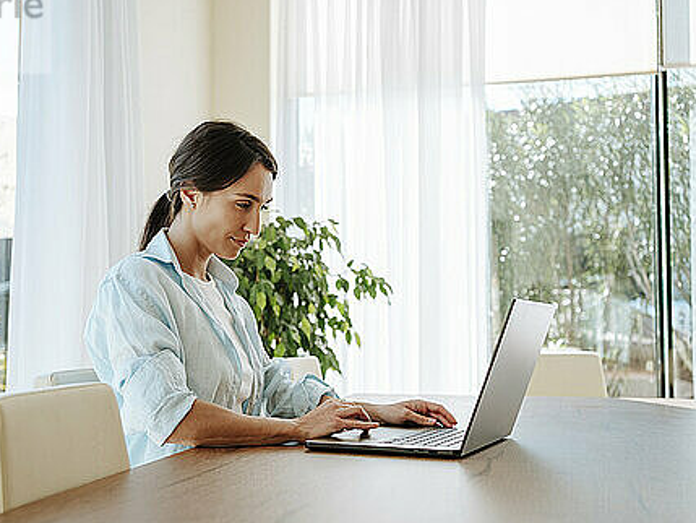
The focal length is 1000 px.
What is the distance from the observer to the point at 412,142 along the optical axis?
174 inches

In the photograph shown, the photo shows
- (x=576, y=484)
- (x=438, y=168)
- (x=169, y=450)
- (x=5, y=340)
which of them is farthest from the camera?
(x=438, y=168)

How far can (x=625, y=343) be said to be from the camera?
4418 mm

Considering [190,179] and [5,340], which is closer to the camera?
[190,179]

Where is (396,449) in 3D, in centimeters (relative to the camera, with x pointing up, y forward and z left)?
(-26, 139, -7)

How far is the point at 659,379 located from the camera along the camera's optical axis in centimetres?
436

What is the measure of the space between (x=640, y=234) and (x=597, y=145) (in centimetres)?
44

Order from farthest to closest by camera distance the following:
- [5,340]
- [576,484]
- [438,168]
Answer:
[438,168] → [5,340] → [576,484]

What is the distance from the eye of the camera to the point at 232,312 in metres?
2.05

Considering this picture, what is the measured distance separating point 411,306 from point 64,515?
11.3 feet

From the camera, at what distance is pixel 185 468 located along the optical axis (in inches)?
50.4

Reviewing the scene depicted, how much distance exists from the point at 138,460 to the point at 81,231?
1.65m

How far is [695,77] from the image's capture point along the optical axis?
4284 millimetres

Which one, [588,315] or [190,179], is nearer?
[190,179]

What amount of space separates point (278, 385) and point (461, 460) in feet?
2.46

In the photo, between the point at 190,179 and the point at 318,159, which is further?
the point at 318,159

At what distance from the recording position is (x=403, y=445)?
4.64 ft

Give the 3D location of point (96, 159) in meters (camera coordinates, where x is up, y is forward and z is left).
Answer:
(0.35, 3.38, 0.86)

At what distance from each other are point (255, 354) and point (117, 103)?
179cm

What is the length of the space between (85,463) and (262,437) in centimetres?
33

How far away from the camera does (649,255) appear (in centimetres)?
443

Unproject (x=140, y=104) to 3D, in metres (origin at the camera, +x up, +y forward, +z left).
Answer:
(0.60, 3.77, 0.79)

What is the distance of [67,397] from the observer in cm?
130
